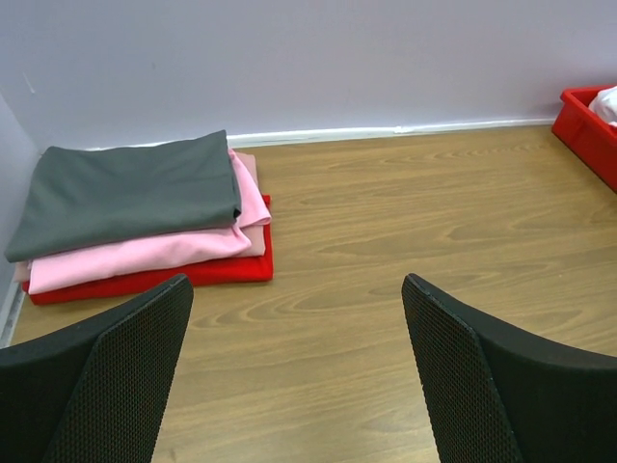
what's the real distance the folded pink t-shirt at (146, 253) to the dark grey t-shirt at (129, 188)
(A) 2.1 centimeters (B) 21.1 centimeters (C) 9.8 centimeters (D) 4.5 centimeters
=> (C) 9.8 centimeters
Depth reading at the dark grey t-shirt at (129, 188)?
(A) 93.6 centimeters (B) 45.4 centimeters
=> (B) 45.4 centimeters
Could you work out the distance between the surface at (404, 430) and the low red tray at (236, 271)?
(A) 117.8 centimeters (B) 11.5 centimeters (C) 54.3 centimeters (D) 25.0 centimeters
=> (D) 25.0 centimeters
depth from camera for the folded pink t-shirt at (146, 253)
(A) 178.8 centimeters (B) 40.7 centimeters (C) 85.3 centimeters
=> (B) 40.7 centimeters
How much depth separates the surface at (470, 414) from the surface at (505, 299)?
(A) 39.3 centimeters (B) 26.3 centimeters
=> (A) 39.3 centimeters
Camera-to-low red tray at (236, 271) range?
(A) 21.4 centimeters (B) 45.3 centimeters (C) 31.1 centimeters
=> (B) 45.3 centimeters
So how far away from us is the surface at (147, 153) in this picture?
(A) 36.4 centimeters (B) 107.0 centimeters (C) 52.1 centimeters (D) 74.7 centimeters
=> (C) 52.1 centimeters
